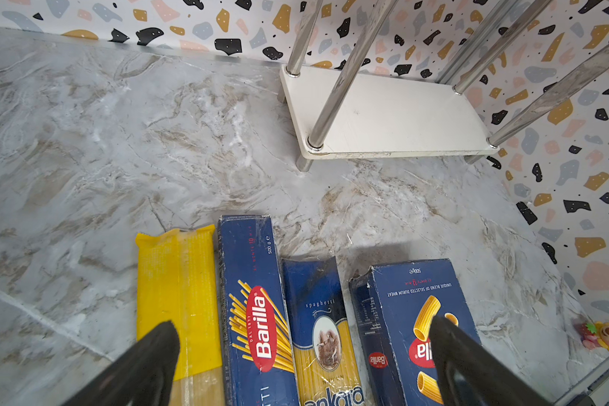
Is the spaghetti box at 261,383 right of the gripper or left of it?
The spaghetti box at 261,383? left.
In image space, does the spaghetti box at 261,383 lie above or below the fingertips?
In the picture, the spaghetti box at 261,383 is below the fingertips.
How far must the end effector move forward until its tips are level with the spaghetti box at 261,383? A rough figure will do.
9 centimetres forward.
